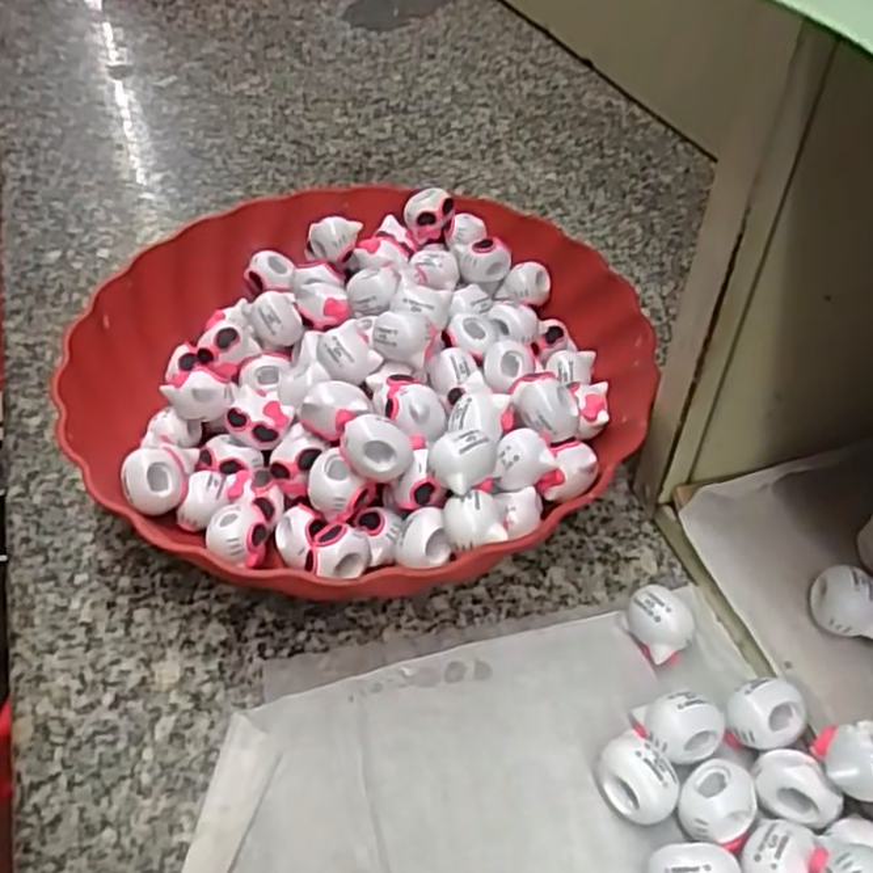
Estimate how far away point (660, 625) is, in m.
0.284
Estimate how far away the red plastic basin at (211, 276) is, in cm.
36.3
